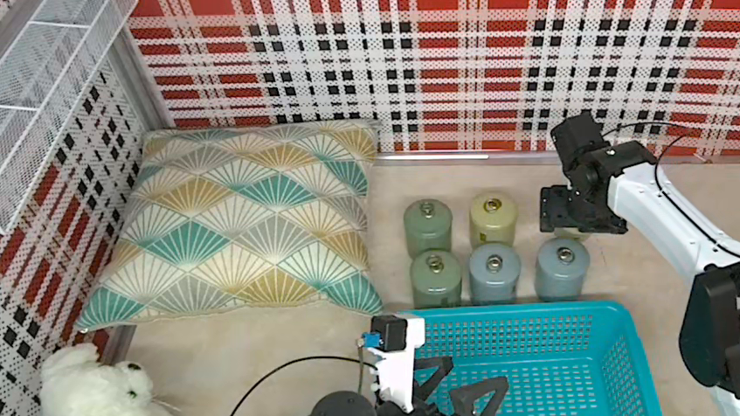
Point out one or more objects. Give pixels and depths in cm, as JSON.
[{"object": "teal plastic basket", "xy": [576, 415], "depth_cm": 91.2}, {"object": "geometric fan pattern pillow", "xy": [262, 217], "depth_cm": 93.6}]
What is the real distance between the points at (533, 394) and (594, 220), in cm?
26.9
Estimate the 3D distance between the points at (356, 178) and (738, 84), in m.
0.707
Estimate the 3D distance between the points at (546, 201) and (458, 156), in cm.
36.7
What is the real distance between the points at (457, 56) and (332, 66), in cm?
22.3
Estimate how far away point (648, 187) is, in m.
0.721
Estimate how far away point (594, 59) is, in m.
1.130
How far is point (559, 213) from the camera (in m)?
0.946
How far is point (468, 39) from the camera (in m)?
1.096
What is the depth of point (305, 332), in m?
1.011
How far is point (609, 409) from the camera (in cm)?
90.9
